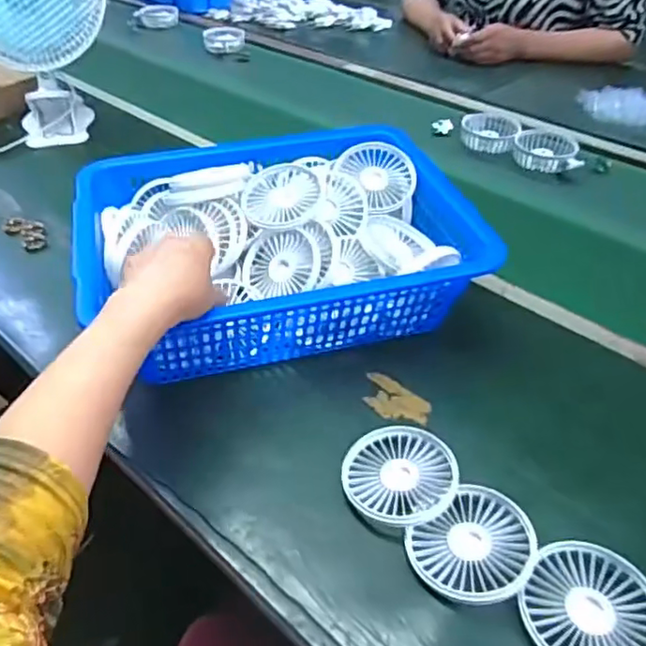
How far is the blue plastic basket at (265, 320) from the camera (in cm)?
64.2
